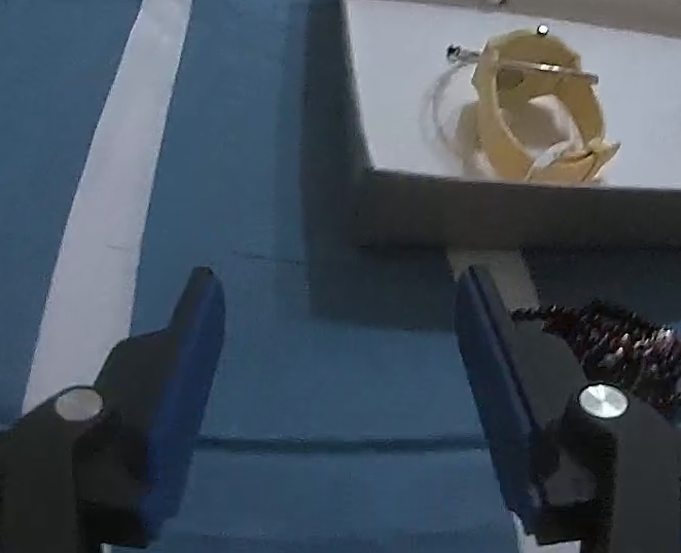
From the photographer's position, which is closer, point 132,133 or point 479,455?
point 479,455

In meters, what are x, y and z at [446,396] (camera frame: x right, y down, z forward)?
(0.031, 0.036, 0.183)

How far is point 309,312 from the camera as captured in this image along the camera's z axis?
0.647 feet

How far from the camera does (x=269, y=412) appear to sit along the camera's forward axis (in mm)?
174

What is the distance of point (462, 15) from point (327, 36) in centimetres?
8.4

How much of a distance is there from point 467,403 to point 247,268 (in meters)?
0.08

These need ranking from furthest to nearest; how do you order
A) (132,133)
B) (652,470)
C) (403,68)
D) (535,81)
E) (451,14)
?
(451,14) > (403,68) > (535,81) > (132,133) > (652,470)

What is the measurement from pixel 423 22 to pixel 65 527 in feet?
1.02

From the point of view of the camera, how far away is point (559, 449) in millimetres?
80

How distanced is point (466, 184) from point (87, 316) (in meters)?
0.12

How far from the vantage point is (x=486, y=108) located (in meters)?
0.24

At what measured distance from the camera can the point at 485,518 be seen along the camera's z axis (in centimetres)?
16.0

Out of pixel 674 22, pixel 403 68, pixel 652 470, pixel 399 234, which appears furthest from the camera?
pixel 674 22

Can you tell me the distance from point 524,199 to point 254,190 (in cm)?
9.5

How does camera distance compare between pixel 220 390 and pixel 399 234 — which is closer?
pixel 220 390

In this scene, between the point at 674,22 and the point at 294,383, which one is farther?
the point at 674,22

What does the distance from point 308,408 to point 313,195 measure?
8.5 centimetres

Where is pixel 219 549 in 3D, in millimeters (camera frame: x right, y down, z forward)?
(-30, 70, 148)

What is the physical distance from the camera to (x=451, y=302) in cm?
20.5

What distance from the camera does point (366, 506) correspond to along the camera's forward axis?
16.0 cm

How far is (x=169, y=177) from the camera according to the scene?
0.23 meters

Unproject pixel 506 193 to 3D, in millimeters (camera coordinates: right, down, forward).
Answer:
(53, -25, 196)

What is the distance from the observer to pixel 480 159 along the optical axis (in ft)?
0.82
